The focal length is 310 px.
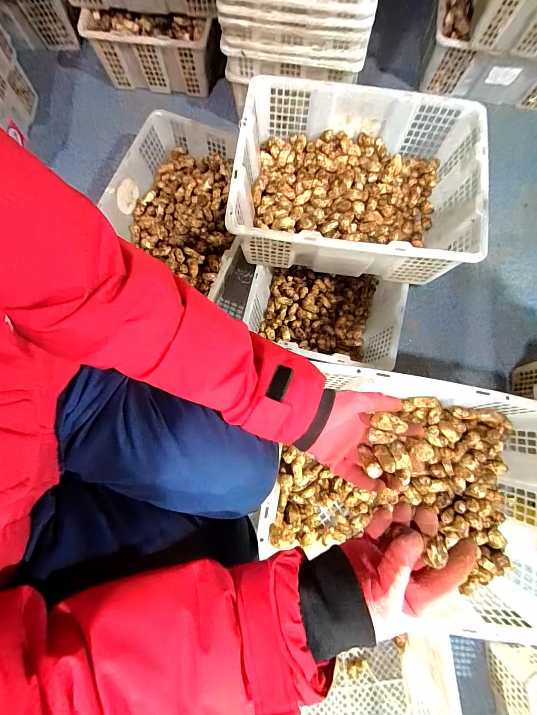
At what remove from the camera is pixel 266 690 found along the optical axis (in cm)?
23.2

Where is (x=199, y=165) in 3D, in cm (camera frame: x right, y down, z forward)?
(-18.6, -51.7, 83.9)

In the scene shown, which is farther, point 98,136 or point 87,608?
point 98,136

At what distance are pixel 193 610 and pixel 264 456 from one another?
0.477 feet

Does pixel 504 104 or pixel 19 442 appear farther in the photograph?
pixel 504 104

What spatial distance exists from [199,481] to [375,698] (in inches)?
31.58

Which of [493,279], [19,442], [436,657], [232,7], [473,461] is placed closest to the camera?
[19,442]

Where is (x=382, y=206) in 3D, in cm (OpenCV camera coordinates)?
(25.7, -34.0, 69.9)

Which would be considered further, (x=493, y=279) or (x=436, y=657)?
(x=493, y=279)

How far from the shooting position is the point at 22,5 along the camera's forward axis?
0.898 metres

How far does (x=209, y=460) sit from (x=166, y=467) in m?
0.046

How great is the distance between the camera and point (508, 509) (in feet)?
1.864

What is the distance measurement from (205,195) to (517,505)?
36.93 inches

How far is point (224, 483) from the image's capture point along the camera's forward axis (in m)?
0.326

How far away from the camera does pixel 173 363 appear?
0.311 m

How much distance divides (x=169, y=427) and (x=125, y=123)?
103.9 centimetres

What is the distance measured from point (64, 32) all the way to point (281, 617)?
1518 millimetres

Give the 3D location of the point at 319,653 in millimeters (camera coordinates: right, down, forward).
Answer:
(41, 239, 251)

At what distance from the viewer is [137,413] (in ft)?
1.128

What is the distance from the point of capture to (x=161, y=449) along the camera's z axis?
332mm

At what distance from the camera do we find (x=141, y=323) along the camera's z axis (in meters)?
0.275

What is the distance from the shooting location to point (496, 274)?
896mm

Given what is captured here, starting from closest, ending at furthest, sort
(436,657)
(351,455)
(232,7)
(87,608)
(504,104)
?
(87,608) < (351,455) < (436,657) < (232,7) < (504,104)
